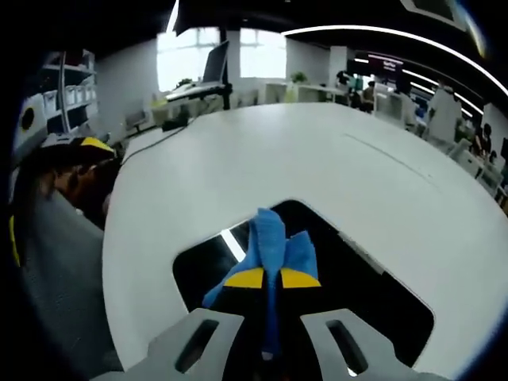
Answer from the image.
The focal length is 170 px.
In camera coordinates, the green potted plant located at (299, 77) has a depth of 349 centimeters.
